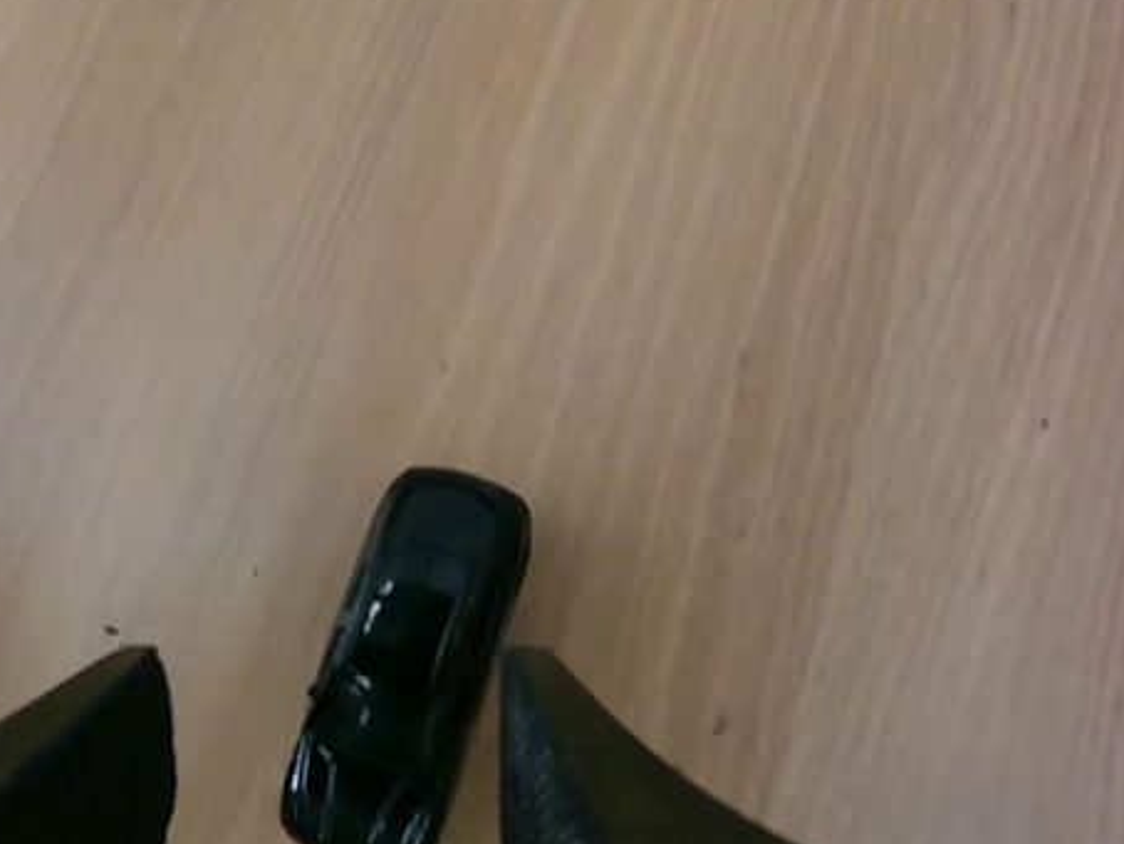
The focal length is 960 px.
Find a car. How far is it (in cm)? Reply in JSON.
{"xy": [414, 654], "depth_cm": 15.3}
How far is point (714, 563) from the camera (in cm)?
17.2
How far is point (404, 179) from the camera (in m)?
0.200
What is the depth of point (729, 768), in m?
0.163
